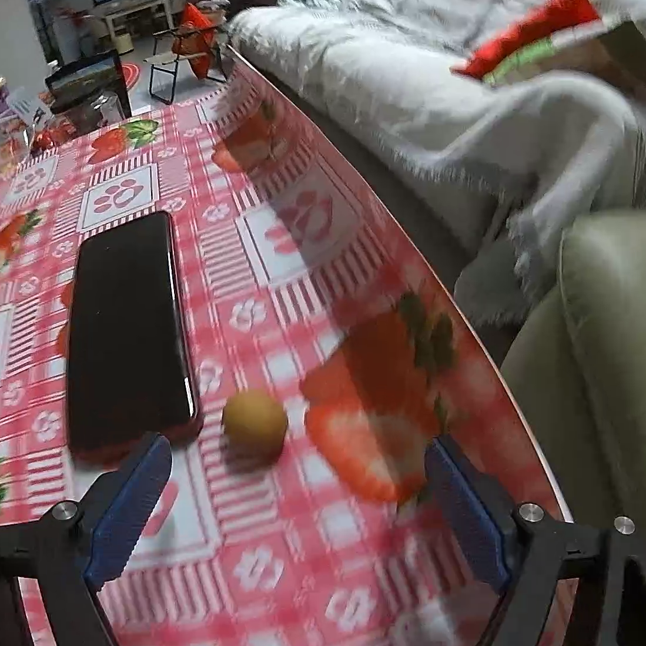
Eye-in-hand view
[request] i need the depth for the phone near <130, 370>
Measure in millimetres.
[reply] The camera is 165 millimetres from the phone near <130, 370>.
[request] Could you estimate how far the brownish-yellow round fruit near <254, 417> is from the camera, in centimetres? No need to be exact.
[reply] 14 centimetres or so.
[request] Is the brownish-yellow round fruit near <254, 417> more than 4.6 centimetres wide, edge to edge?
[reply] no
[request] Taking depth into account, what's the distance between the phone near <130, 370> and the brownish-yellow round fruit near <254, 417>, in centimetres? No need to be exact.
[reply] 7 centimetres
